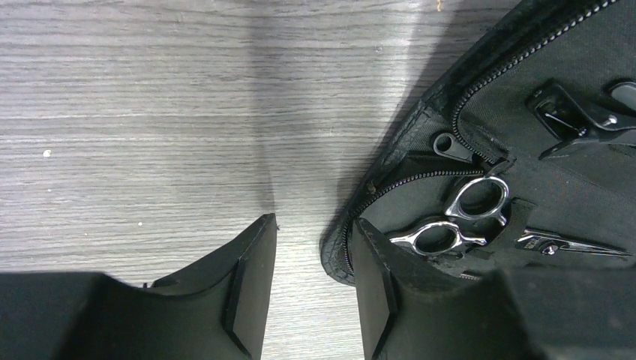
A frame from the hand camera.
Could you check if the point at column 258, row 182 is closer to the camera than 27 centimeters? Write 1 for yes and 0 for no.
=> 1
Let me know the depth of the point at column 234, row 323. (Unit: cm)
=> 7.1 centimeters.
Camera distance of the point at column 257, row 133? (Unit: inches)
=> 5.1 inches.
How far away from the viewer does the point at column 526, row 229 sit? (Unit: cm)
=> 16.1 centimeters.
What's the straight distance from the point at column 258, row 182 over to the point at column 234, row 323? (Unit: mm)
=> 79 millimeters.
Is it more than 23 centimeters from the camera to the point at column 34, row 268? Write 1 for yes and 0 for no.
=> 0
